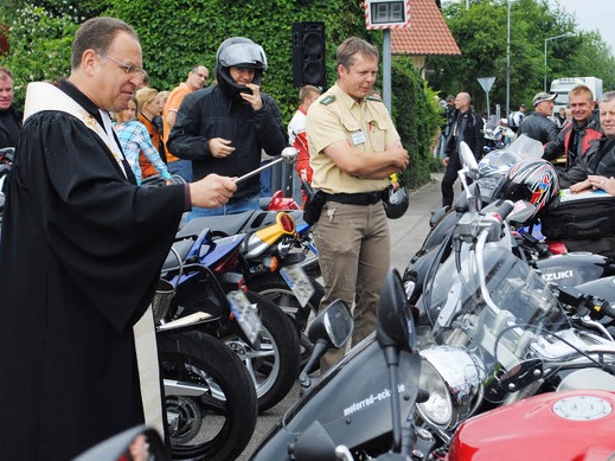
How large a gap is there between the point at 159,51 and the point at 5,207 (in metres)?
12.2

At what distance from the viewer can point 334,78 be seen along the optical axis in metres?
14.3

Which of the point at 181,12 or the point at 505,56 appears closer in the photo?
the point at 181,12

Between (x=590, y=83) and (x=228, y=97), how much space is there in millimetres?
36883

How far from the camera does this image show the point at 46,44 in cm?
1538

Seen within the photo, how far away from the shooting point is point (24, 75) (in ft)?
50.2

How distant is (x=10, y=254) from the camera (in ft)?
9.58

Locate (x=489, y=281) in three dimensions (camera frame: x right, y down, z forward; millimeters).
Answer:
(577, 161, 2884)

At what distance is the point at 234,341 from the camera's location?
16.2 ft

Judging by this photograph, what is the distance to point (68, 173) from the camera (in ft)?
9.15

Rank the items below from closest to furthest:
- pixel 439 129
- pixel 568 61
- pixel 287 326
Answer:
pixel 287 326 → pixel 439 129 → pixel 568 61

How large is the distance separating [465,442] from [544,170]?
3.87 m

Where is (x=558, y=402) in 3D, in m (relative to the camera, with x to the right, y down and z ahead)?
(0.59, 0.40, 2.14)

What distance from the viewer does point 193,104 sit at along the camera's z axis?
6.28 metres

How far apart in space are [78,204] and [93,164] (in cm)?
15

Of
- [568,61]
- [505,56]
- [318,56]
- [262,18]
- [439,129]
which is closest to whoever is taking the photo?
[318,56]

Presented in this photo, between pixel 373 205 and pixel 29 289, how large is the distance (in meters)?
2.53

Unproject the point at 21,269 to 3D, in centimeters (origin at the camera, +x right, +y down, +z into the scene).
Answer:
(-89, 12, 288)

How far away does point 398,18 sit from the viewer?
392 inches

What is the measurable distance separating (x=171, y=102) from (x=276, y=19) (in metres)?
5.82

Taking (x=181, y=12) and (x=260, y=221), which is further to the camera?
(x=181, y=12)

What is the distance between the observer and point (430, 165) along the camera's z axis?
71.4 feet
